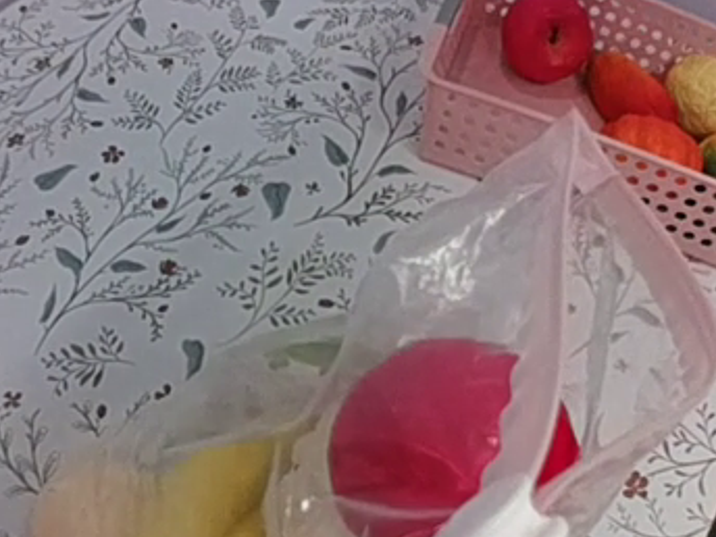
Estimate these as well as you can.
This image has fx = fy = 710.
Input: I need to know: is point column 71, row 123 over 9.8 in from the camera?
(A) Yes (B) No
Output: A
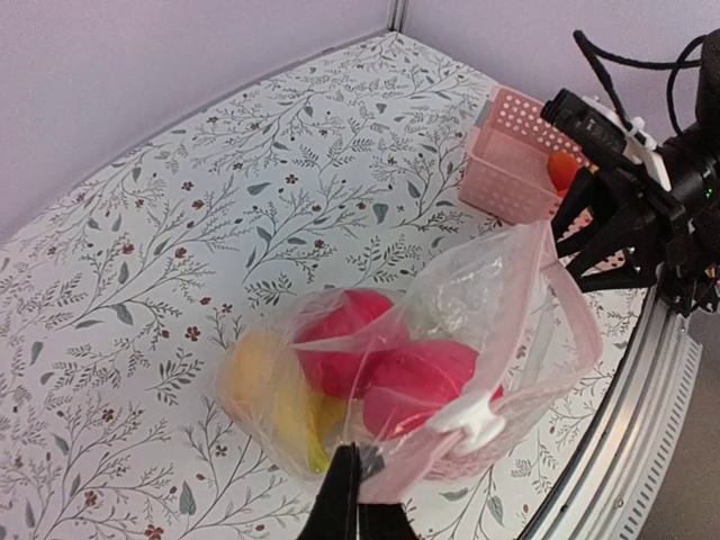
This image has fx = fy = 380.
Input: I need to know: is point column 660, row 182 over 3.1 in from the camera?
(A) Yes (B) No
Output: A
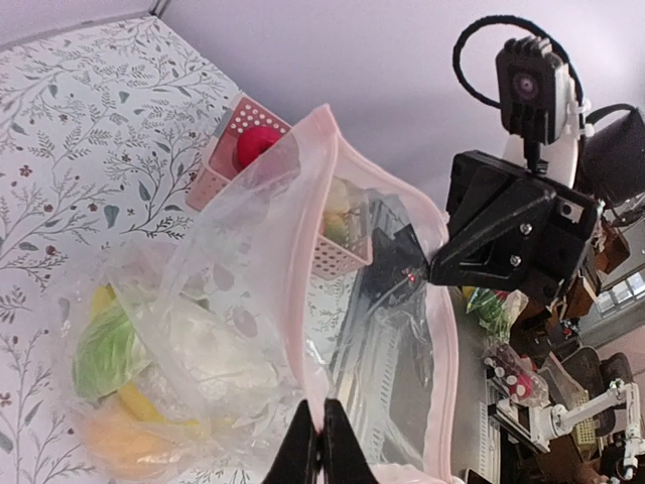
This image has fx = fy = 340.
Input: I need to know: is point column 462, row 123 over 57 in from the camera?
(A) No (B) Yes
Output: A
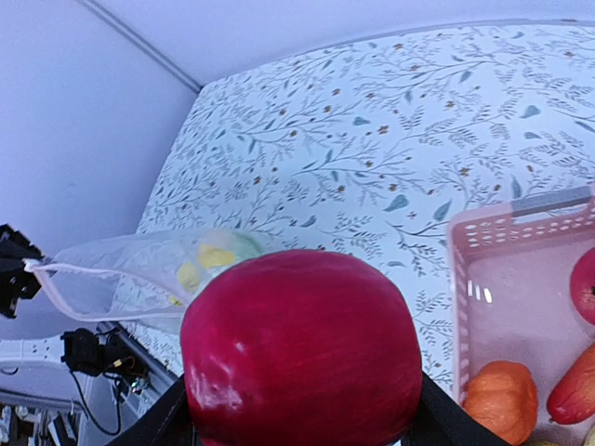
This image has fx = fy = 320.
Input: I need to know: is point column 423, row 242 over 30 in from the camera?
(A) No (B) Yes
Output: A
